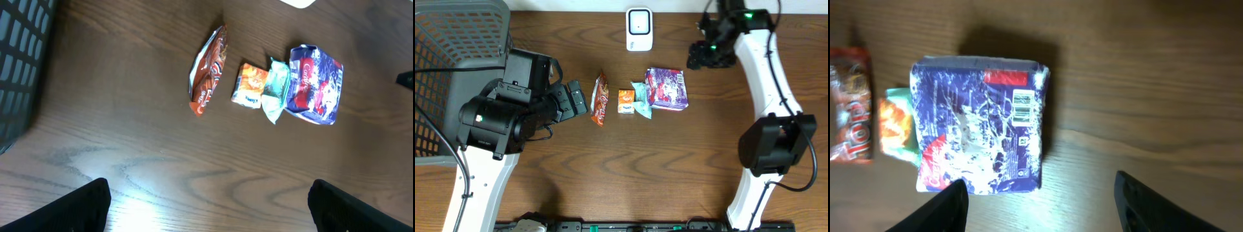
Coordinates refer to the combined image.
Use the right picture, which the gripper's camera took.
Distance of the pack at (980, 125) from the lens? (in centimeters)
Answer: 18.7 centimeters.
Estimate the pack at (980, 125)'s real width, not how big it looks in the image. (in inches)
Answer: 4.4 inches.
